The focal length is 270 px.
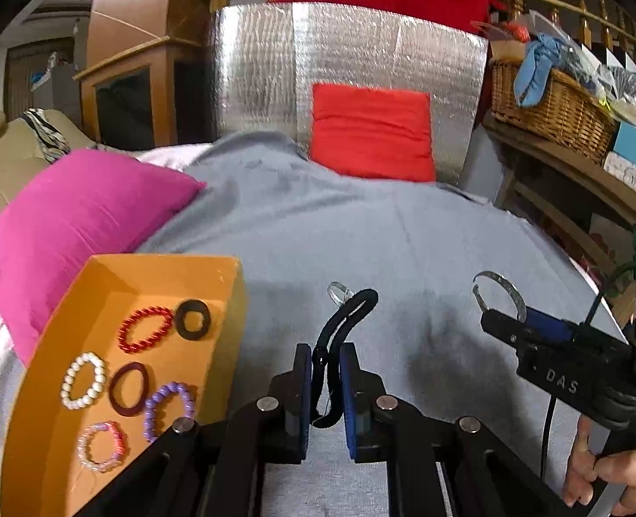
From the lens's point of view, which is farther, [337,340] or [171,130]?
[171,130]

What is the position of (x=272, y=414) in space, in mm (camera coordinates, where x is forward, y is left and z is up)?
(72, 14, -47)

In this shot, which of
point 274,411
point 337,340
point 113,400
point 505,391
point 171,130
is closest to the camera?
point 274,411

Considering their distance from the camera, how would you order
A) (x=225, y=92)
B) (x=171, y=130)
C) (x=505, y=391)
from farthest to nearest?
(x=225, y=92)
(x=171, y=130)
(x=505, y=391)

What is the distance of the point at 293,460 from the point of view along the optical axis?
2.46 inches

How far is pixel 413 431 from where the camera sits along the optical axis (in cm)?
6.1

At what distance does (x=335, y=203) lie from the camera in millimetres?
519

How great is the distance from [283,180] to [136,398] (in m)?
0.468

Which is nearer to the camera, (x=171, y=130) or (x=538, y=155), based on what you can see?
(x=538, y=155)

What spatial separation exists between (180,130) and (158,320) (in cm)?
81.0

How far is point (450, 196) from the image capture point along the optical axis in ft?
2.090

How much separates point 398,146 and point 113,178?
2.456 ft

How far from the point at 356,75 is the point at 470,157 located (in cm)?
55.6

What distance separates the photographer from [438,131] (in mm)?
878

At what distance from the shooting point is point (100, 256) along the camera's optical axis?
0.795 feet

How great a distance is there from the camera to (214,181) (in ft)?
1.611

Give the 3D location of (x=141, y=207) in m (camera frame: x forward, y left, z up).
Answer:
(0.334, 0.257, 0.080)

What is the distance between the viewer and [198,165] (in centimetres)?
52.9

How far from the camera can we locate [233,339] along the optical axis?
0.719 feet

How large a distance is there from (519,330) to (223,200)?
481mm

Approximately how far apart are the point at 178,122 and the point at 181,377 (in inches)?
34.59

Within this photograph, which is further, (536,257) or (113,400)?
(536,257)

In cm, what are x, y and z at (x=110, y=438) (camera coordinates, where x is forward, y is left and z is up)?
(14.3, 18.0, -14.8)
